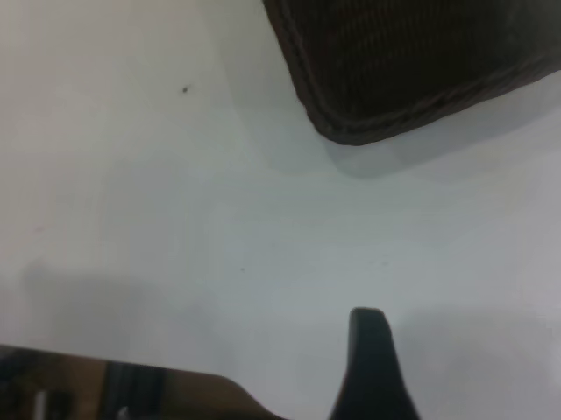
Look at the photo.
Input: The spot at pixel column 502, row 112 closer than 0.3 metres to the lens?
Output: no
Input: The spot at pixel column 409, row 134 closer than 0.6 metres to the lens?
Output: yes
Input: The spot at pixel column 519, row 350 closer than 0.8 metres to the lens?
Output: yes
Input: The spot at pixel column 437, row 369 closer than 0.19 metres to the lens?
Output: no
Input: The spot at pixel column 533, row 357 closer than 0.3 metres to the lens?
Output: no
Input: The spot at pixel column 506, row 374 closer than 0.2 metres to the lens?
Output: no
